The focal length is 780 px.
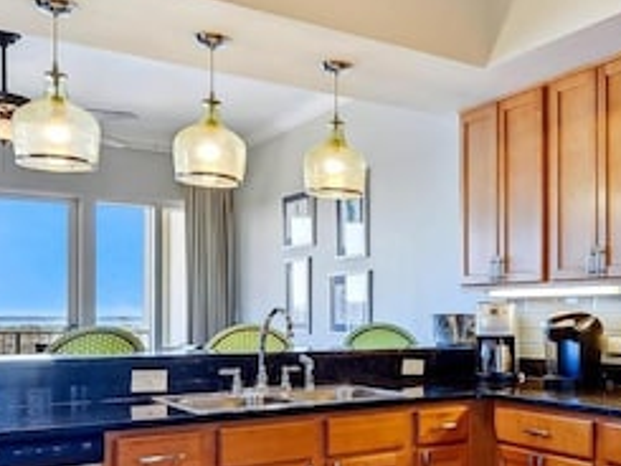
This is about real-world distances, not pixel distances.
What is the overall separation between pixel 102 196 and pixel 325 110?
8.47ft

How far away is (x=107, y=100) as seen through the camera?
272 inches

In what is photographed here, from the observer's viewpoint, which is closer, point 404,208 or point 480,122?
point 480,122

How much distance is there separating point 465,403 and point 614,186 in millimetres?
1107

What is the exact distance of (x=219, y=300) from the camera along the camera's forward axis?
8.15 metres

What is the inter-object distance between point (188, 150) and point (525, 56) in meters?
1.40

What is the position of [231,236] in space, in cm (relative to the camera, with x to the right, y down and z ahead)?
(-72, 6, 822)

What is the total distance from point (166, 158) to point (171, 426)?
5.77 meters

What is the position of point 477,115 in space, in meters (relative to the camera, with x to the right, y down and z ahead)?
(0.85, -0.60, 3.91)

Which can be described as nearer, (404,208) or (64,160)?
(64,160)

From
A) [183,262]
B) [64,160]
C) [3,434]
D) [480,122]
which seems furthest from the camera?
[183,262]

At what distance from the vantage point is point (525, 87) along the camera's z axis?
3.57 m

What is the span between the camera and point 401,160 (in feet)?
17.1

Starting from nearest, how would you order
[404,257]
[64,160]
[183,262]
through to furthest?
1. [64,160]
2. [404,257]
3. [183,262]

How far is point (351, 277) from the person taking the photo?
582cm

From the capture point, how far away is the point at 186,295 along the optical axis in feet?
26.8

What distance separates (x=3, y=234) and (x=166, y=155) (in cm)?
157

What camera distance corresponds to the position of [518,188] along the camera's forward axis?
3573 millimetres

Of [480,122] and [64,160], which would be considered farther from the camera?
[480,122]

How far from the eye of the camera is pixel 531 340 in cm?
386

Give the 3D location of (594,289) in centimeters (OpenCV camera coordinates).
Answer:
(127, 25, 330)

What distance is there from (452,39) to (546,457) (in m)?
1.76

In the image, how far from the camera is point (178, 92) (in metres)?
6.54
